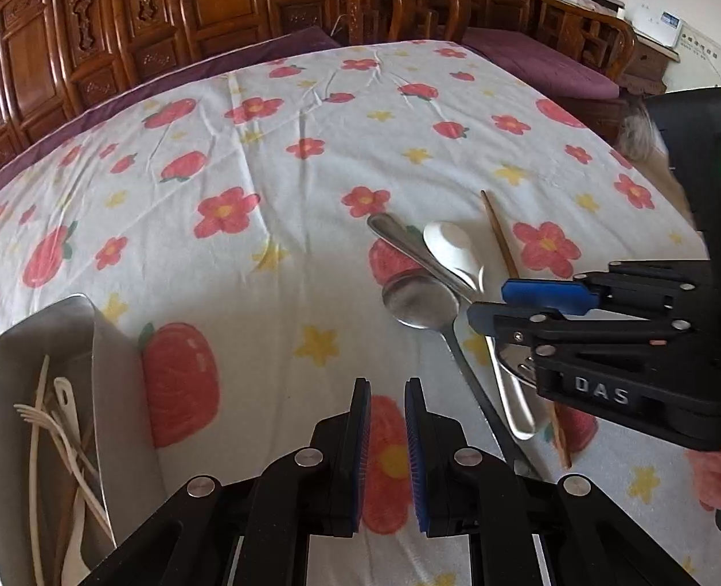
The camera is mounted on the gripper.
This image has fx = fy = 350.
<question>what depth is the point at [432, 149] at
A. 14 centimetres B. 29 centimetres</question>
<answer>B. 29 centimetres</answer>
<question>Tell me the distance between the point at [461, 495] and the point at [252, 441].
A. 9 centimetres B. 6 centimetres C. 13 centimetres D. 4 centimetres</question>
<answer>C. 13 centimetres</answer>
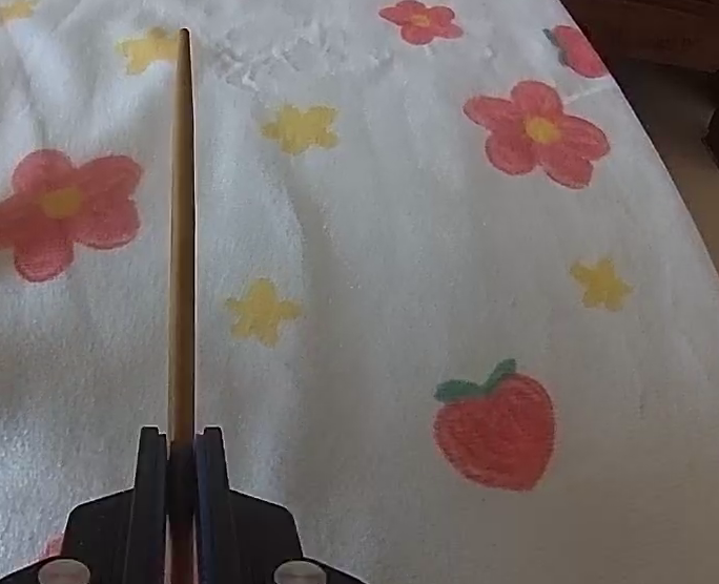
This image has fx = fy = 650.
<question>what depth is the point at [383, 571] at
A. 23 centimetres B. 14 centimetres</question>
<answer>B. 14 centimetres</answer>
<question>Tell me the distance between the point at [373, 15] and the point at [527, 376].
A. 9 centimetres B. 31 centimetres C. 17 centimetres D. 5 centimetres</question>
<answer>C. 17 centimetres</answer>
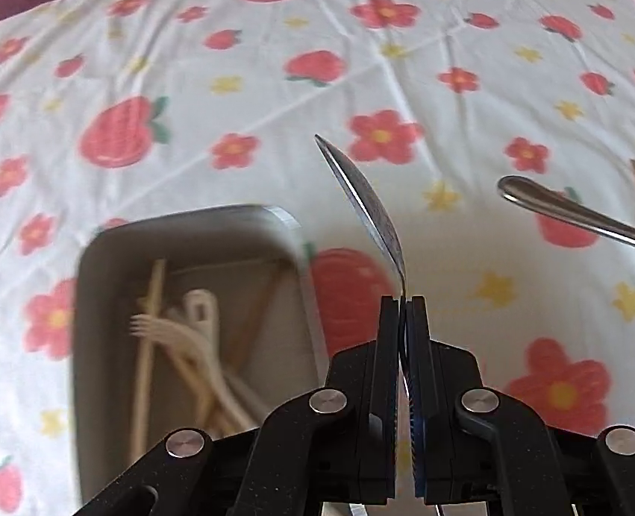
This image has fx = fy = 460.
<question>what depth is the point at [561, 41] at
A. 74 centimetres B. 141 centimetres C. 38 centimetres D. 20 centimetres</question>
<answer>C. 38 centimetres</answer>
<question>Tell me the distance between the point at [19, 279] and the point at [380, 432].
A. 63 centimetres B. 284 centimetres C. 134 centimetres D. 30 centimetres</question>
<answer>D. 30 centimetres</answer>
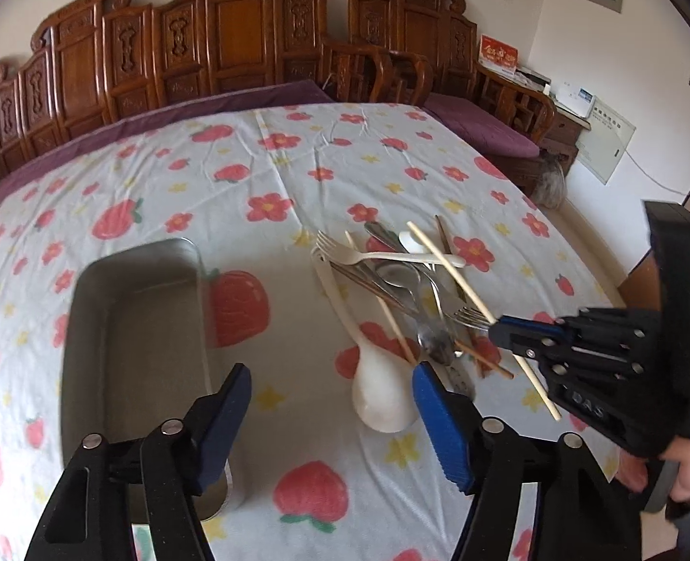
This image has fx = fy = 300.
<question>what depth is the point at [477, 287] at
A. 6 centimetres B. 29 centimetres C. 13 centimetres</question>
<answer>B. 29 centimetres</answer>
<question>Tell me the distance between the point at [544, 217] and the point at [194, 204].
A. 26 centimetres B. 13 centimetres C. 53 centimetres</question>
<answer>C. 53 centimetres</answer>
